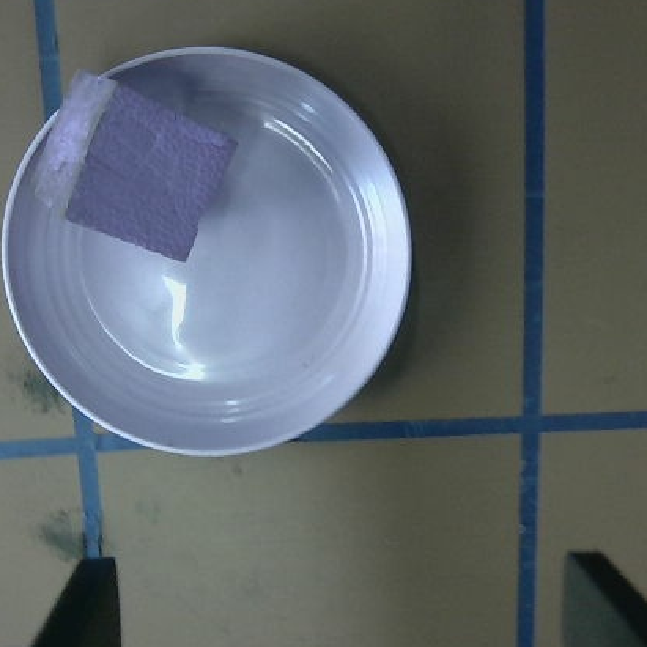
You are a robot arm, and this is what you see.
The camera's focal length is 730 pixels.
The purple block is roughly 59 millimeters across.
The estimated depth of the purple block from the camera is 331 millimeters.
